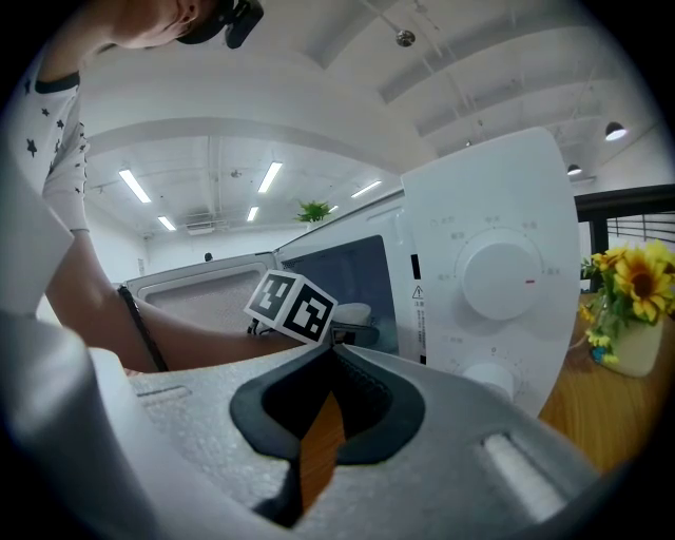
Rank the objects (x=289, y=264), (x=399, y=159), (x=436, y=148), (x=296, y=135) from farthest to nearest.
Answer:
(x=436, y=148) > (x=399, y=159) > (x=296, y=135) > (x=289, y=264)

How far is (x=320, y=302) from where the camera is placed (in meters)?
0.18

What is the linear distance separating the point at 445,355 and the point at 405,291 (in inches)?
2.60

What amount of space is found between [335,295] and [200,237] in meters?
6.14

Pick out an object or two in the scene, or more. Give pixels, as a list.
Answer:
- control panel (496,285)

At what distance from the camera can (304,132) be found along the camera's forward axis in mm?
1185

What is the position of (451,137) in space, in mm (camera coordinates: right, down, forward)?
(2718, -3102, 2639)

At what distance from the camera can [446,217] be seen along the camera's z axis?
0.255 feet

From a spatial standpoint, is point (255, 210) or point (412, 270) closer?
point (412, 270)

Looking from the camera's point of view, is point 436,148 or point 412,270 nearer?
point 412,270

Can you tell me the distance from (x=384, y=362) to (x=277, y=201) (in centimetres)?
542.8

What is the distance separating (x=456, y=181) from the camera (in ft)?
0.22

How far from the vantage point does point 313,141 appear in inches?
52.67

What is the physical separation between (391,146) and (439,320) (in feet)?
9.33

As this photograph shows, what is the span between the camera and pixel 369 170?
386.9 centimetres

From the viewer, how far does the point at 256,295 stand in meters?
0.17

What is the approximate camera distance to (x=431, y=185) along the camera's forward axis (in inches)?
3.13

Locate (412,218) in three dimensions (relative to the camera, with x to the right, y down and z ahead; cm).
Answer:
(4.9, -3.2, 9.5)
